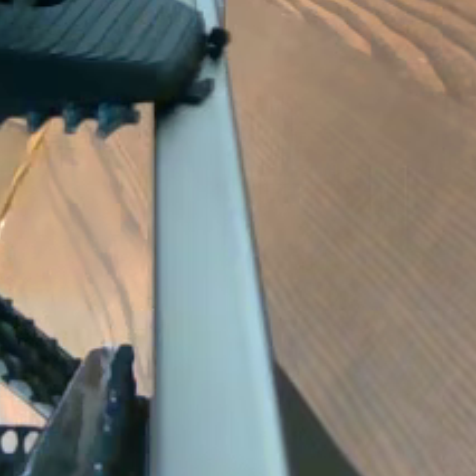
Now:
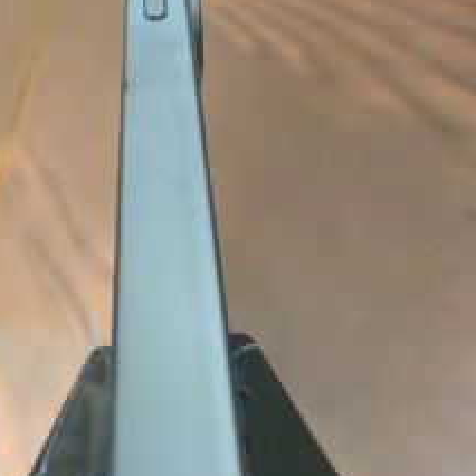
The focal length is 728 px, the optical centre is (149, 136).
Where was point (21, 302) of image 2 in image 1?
[54, 274]
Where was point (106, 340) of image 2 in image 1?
[146, 331]
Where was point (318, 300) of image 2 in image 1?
[418, 334]
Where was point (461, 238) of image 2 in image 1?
out of view
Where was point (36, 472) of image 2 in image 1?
on the gripper
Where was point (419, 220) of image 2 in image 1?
out of view
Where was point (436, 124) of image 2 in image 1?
out of view
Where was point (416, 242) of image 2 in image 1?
out of view
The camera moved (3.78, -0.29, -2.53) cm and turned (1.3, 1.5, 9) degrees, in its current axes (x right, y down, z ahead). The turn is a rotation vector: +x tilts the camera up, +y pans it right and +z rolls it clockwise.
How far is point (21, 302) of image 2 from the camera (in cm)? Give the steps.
In image 1: (54, 274)
Lens distortion: small
Without the rotation = (54, 274) rotated by (-1.3, -1.5, -9) degrees = (58, 306)
Parallax in x = 58 - 21 = 37 px
Pixels from centre = 58 - 149 = -91 px
Depth = (focal length * move right - pixels from centre * move ahead) / parallax = (728 * 3.78 - (-91) * (-2.53)) / 37 = (2751.84 - 230.23) / 37 = 2521.61 / 37 = 68.2 cm
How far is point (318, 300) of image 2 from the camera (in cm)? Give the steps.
In image 1: (418, 334)
Lens distortion: small
Without the rotation = (418, 334) rotated by (-1.3, -1.5, -9) degrees = (427, 307)
Parallax in x = 427 - 318 = 109 px
Pixels from centre = 427 - 149 = 278 px
Depth = (focal length * move right - pixels from centre * move ahead) / parallax = (728 * 3.78 - 278 * (-2.53)) / 109 = (2751.84 - (-703.34)) / 109 = 3455.18 / 109 = 31.7 cm
